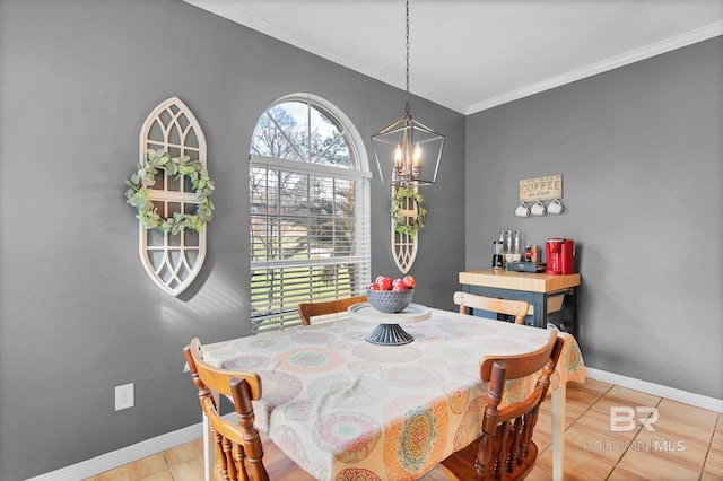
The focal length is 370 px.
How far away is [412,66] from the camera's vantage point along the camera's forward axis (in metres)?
3.14

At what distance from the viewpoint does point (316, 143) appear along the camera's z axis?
2945mm

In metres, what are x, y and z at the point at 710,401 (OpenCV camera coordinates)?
(2.45, 1.13, 2.60)

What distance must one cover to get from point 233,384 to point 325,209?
2186mm

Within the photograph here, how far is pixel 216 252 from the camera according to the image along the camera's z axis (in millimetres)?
2293

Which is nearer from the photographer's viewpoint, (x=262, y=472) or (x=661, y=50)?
(x=262, y=472)

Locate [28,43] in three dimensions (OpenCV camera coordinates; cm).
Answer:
(-155, -92, 173)

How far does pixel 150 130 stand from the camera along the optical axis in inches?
80.9

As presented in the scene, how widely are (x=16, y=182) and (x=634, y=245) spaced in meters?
3.96

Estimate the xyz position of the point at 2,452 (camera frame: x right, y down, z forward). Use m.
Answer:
(-1.61, 0.95, 1.67)

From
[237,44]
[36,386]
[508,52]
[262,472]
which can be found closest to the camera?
[262,472]

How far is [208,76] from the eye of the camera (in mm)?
2281

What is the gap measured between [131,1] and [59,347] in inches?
72.1

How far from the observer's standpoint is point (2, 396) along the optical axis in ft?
5.46

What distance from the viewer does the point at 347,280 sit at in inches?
123

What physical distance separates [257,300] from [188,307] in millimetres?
475

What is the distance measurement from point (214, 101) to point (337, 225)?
1273 mm

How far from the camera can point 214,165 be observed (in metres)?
2.30

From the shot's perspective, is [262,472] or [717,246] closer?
[262,472]

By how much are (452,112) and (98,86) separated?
10.4 ft

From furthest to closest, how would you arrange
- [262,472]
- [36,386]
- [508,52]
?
[508,52] > [36,386] > [262,472]

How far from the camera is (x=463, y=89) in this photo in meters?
3.63

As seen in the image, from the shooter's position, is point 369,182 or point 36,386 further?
point 369,182
